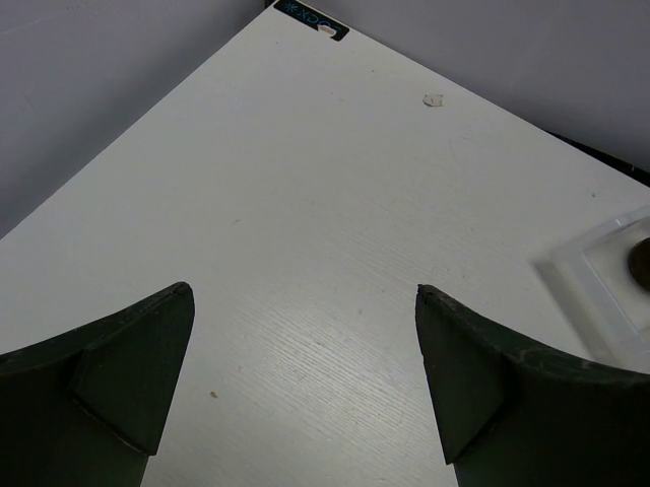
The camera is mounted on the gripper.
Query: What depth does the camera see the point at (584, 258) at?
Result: It's 39.4 cm away.
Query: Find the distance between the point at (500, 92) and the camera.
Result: About 54.1 cm.
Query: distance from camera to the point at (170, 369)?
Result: That's 12.6 cm.
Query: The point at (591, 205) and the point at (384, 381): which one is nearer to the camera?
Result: The point at (384, 381) is closer to the camera.
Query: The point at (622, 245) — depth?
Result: The camera is 45.8 cm from the point at (622, 245).
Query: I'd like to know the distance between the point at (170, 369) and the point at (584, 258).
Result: About 41.3 cm apart.
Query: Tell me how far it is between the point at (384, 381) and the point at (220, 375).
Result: Estimated: 14.6 cm.
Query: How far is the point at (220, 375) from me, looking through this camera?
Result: Looks like 34.6 cm.
